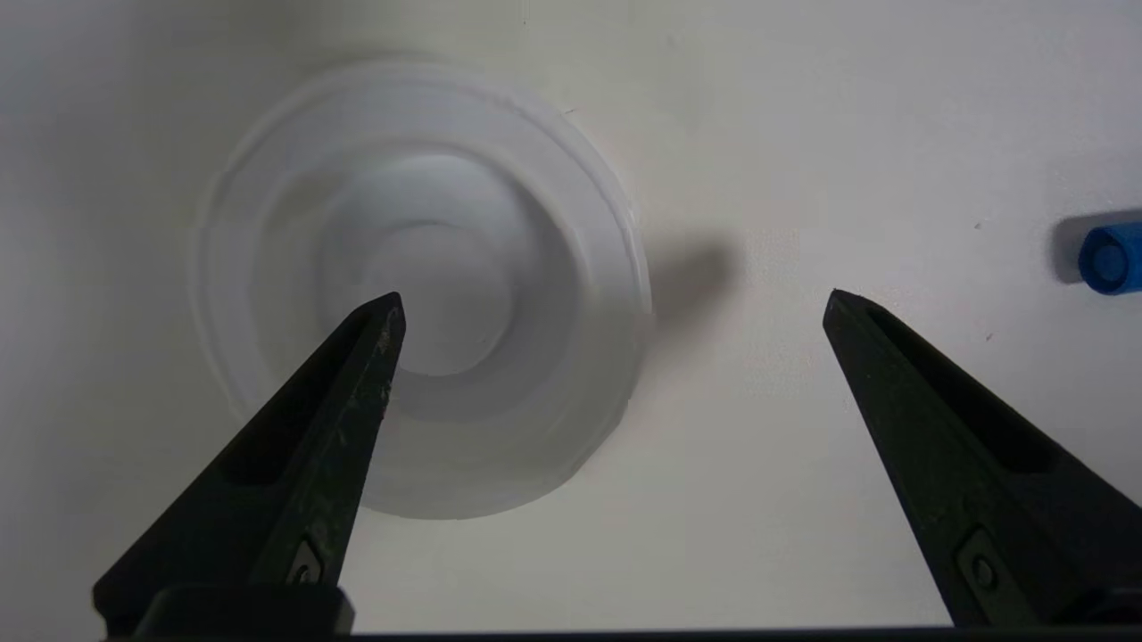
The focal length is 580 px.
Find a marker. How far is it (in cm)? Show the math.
Location: (1109, 259)
Edges: (1109, 225), (1109, 295)
Size in pixels = 295 - 225 = 70 px
Physical size ~ 1.8 cm
Depth = focal length * physical size / size in pixels = 580 * 1.8 / 70 = 14.9 cm
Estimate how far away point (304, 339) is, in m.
0.17
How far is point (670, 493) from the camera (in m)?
0.17
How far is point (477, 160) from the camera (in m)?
0.16
